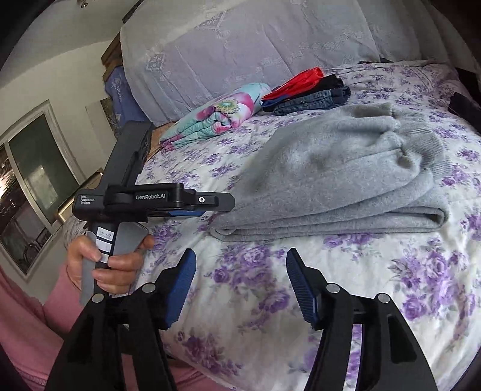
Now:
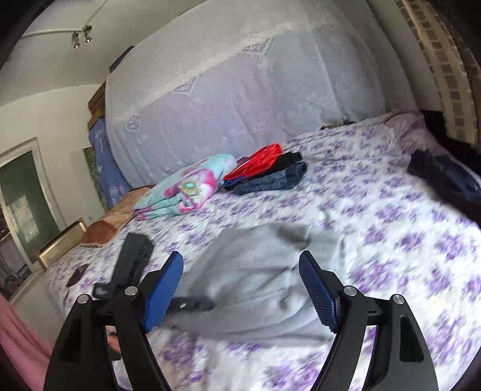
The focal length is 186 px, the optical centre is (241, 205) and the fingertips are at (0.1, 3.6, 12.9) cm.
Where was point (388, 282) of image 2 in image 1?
[465, 179]
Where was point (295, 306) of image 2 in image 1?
[415, 165]
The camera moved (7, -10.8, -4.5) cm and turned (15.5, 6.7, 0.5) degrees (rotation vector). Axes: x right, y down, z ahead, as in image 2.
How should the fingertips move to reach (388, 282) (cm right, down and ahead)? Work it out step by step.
Match in image 1: (465, 179)
Lens distortion: too large to triangulate
Depth ≈ 17.3 cm
Right of the camera ≈ 19.7 cm
Down from the camera ≈ 10.3 cm
Offset = (right, down, depth) − fingertips = (19.7, 10.3, 17.3) − (0.1, 3.6, 12.9) = (19.6, 6.7, 4.4) cm
Between the fingers? no
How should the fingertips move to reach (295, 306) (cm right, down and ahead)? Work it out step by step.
Match in image 1: (415, 165)
Lens distortion: too large to triangulate
Depth ≈ 16.0 cm
Right of the camera ≈ 5.4 cm
Down from the camera ≈ 10.1 cm
Offset = (right, down, depth) − fingertips = (5.4, 10.1, 16.0) − (0.1, 3.6, 12.9) = (5.3, 6.5, 3.1) cm
Between the fingers? no
